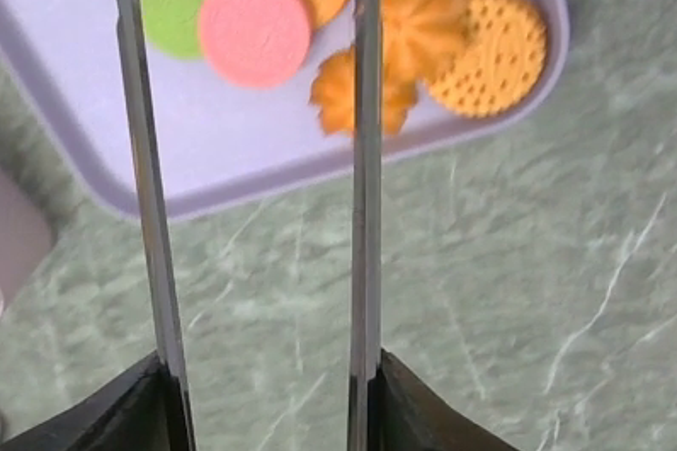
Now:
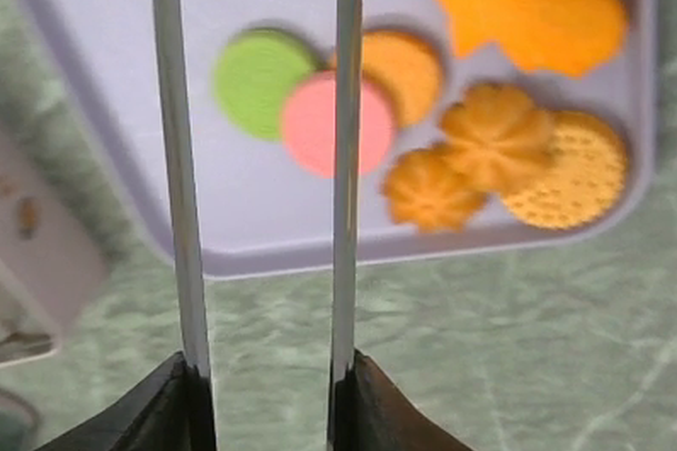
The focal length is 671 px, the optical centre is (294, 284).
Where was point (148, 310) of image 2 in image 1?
[100, 278]
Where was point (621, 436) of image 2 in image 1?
[595, 356]
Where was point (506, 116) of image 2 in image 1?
out of view
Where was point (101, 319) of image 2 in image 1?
[54, 295]
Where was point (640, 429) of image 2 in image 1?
[612, 345]
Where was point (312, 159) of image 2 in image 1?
[234, 68]
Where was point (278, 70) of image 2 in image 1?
out of view
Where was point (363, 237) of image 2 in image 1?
[300, 159]
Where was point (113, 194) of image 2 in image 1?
[49, 149]
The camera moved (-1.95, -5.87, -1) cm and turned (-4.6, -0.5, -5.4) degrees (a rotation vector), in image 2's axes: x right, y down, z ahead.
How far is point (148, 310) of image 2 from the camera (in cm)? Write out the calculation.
Match in image 1: (100, 278)
Lens distortion: small
Corrected for the turn = (100, 278) rotated by (4.6, 0.5, 5.4) degrees = (109, 206)
Disparity in y = 206 - 310 = -104 px
Pixels from centre = 206 - 284 = -78 px
Depth = (focal length × move down - pixels from centre × move ahead) / disparity = (671 × (-5.87) - (-78) × (-1)) / (-104) = (-3938.77 - 78) / (-104) = -4016.77 / (-104) = 38.6 cm
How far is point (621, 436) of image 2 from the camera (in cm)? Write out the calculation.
Match in image 1: (595, 356)
Lens distortion: small
Corrected for the turn = (595, 356) rotated by (4.6, 0.5, 5.4) degrees = (594, 330)
Disparity in y = 330 - 436 = -106 px
Pixels from centre = 330 - 284 = 46 px
Depth = (focal length × move down - pixels from centre × move ahead) / disparity = (671 × (-5.87) - 46 × (-1)) / (-106) = (-3938.77 - (-46)) / (-106) = -3892.77 / (-106) = 36.7 cm
